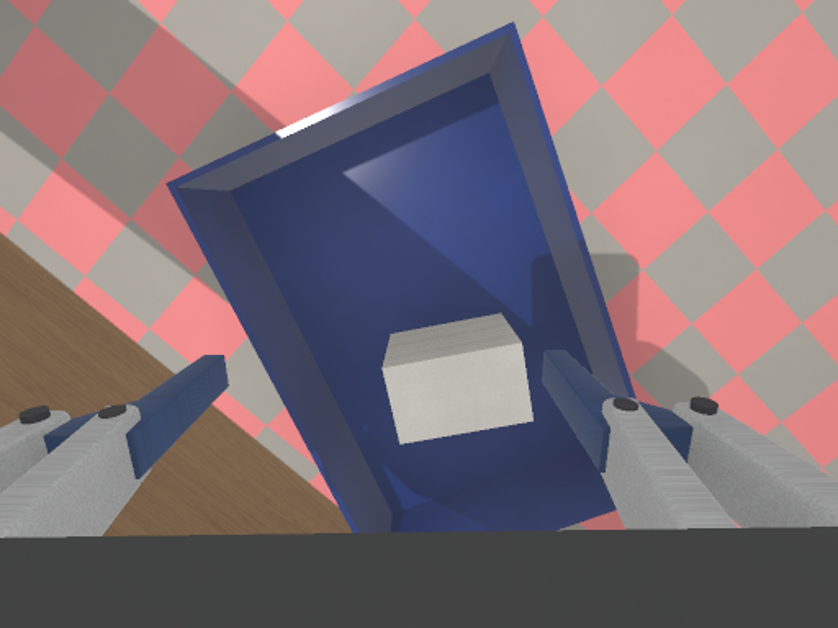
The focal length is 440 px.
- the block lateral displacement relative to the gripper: 2.3cm to the right
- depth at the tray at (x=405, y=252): 18.1cm
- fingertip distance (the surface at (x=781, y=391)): 18.9cm
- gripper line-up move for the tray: 0.4cm to the right / 2.3cm up
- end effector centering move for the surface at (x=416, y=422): 0.9cm to the right / 3.1cm down
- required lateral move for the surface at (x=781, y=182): right
